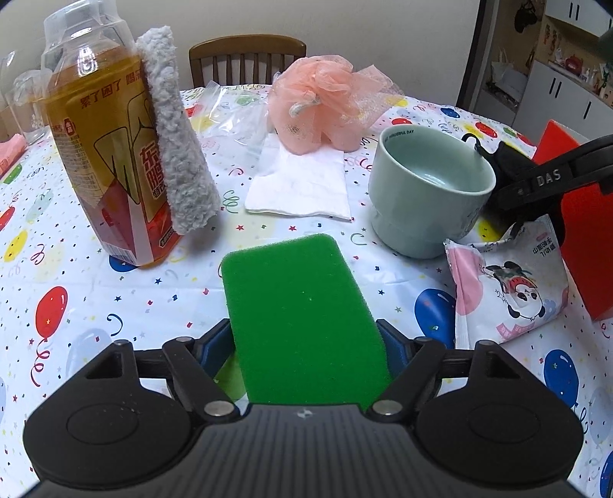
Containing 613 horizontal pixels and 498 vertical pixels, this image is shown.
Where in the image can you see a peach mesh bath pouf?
(321,100)

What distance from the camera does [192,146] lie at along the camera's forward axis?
0.499ft

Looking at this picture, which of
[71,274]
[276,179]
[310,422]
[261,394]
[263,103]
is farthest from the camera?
[263,103]

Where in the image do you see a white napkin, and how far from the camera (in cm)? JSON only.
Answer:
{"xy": [303, 184], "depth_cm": 24.5}

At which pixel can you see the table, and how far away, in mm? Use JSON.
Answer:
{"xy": [76, 306], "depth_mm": 158}

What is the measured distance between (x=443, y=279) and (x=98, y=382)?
0.201 metres

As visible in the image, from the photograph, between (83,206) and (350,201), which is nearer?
(83,206)

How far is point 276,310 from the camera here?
0.411 ft

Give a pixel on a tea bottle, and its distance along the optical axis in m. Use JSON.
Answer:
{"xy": [104, 154], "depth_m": 0.117}

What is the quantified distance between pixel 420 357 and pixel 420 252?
11.9 cm

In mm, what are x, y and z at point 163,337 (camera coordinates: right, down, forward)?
(-84, 49, 152)

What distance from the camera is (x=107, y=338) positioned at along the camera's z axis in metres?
0.146

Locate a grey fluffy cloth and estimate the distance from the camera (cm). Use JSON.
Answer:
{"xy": [176, 145], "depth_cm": 14.1}

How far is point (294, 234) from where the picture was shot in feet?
0.684

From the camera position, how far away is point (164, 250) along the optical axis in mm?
185

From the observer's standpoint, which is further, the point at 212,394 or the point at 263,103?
the point at 263,103

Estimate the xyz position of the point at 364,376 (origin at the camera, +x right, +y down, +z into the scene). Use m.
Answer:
(0.025, 0.050, 0.109)

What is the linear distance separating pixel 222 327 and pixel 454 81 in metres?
1.322

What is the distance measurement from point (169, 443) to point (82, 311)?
17.2 centimetres

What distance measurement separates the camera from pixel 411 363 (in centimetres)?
7.7

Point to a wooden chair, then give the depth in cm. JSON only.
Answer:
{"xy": [248, 46], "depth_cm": 80.7}

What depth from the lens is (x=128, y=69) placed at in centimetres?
10.2

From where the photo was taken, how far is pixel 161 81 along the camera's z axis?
0.397 feet
